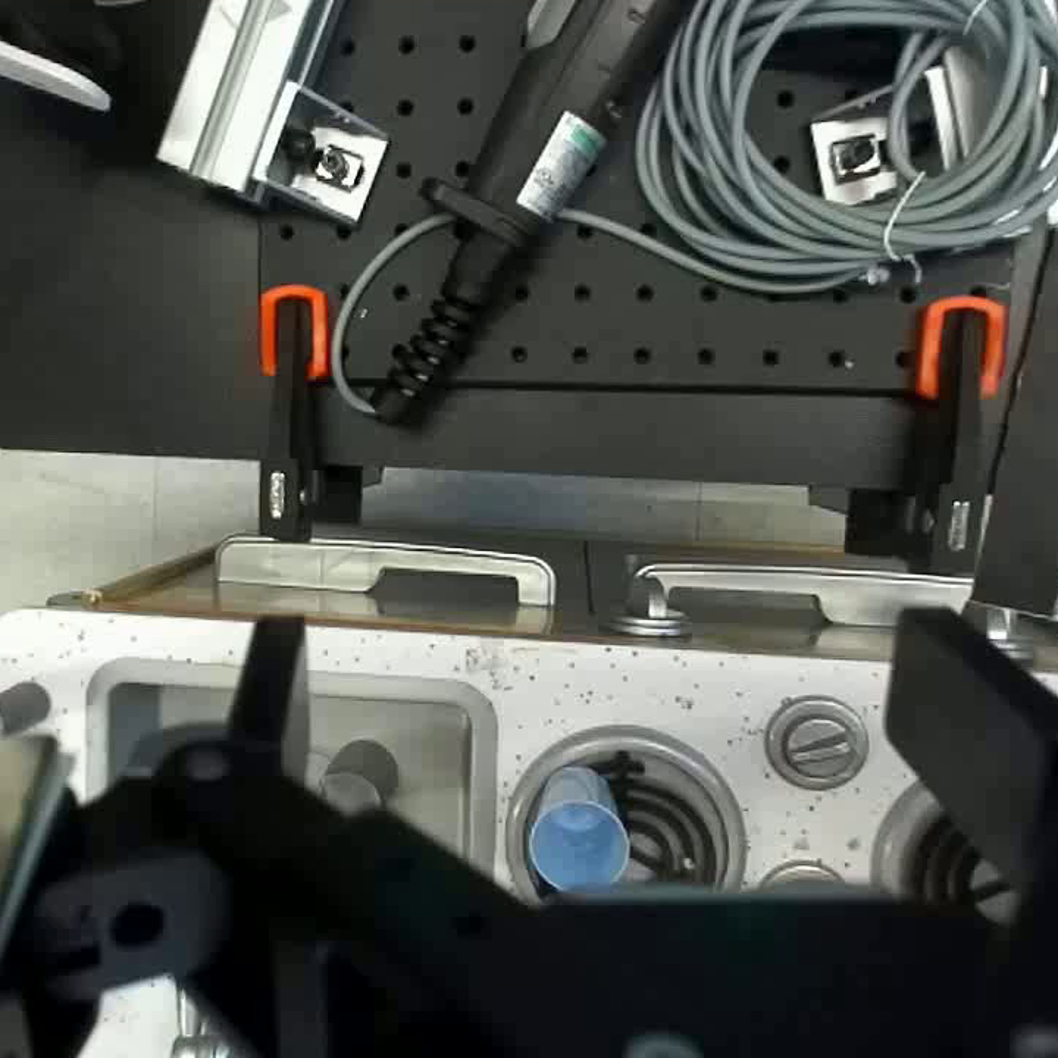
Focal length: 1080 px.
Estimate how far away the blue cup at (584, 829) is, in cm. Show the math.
True span ≈ 4.8 cm
Endpoints: (531, 829), (625, 829)
Span in pixels = 625 − 531 = 94 px
Distance from the camera = focal length × true span / span in pixels = 1080 × 4.8 / 94 = 55.1 cm
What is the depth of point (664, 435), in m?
0.468
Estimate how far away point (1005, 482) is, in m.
0.448
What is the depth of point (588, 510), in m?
1.090
